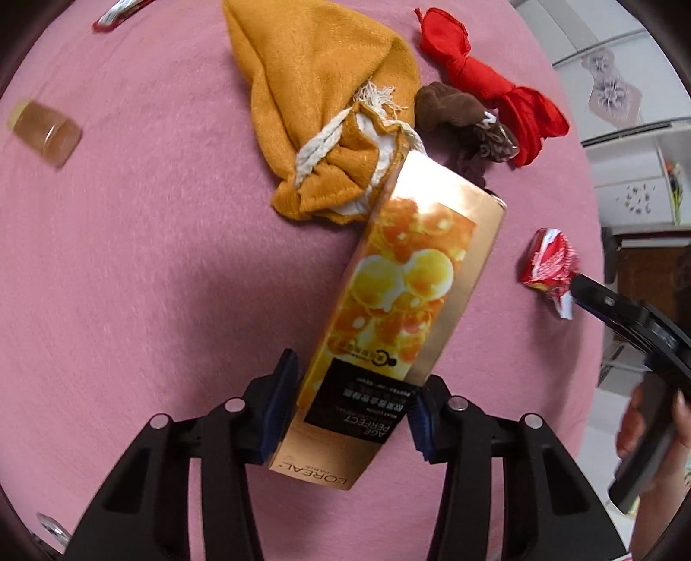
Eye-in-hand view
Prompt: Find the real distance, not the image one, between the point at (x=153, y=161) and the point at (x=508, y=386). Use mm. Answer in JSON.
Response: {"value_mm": 269}

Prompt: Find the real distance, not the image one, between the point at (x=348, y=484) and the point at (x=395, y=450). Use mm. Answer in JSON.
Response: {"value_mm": 59}

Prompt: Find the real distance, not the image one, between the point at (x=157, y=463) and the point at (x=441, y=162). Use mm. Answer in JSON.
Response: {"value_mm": 193}

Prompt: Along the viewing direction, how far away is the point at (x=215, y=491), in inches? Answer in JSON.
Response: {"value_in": 1.6}

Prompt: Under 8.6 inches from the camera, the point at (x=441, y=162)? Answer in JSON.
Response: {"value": true}

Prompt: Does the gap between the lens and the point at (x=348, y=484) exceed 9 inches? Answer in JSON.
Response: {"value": false}

